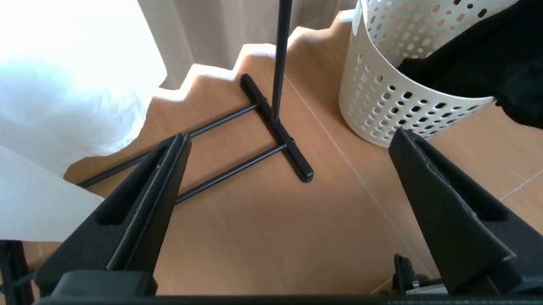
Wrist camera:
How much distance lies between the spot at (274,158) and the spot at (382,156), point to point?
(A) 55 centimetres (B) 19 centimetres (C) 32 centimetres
C

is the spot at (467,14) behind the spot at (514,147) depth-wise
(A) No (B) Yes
A

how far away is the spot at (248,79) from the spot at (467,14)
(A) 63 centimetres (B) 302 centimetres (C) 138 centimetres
A

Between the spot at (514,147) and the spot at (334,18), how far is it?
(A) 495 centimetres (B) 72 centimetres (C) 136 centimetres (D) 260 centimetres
B

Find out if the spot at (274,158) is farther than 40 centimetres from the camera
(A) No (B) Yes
B

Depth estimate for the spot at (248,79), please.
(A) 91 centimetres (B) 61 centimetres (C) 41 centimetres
A

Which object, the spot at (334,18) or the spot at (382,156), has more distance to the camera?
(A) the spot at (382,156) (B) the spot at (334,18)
B

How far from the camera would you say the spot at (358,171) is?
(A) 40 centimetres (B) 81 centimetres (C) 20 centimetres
B

